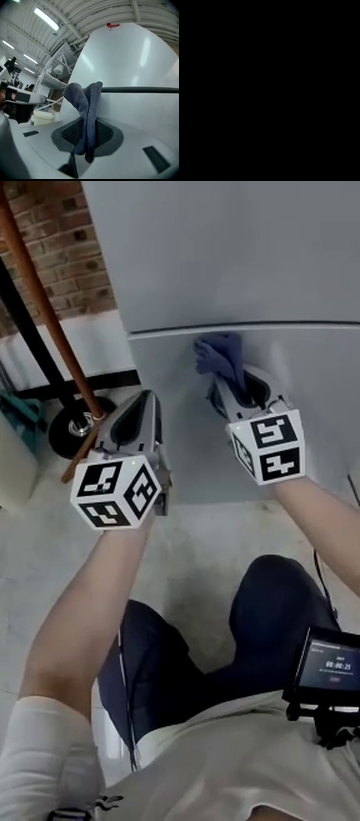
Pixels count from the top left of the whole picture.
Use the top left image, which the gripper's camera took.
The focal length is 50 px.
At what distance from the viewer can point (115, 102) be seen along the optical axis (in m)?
0.103

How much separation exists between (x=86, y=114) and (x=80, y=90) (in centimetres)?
4.9

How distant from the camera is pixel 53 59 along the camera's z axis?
3.109ft

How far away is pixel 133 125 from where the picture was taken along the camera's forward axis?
0.071 m

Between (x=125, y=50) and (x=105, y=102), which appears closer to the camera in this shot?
(x=105, y=102)

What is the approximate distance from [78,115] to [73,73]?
0.593 ft

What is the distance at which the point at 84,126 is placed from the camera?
0.276ft

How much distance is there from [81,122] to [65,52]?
165.0 cm

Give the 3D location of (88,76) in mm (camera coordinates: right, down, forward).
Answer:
(-3, -42, 175)

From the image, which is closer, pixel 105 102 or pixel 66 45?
pixel 105 102

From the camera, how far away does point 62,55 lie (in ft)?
3.443

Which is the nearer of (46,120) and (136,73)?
(136,73)

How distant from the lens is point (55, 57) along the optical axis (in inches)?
35.00

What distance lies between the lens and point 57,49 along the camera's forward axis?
178.4 centimetres

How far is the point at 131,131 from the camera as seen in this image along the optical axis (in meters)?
0.067

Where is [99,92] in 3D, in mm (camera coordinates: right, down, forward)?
(21, 6, 105)

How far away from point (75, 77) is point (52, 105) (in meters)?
1.698
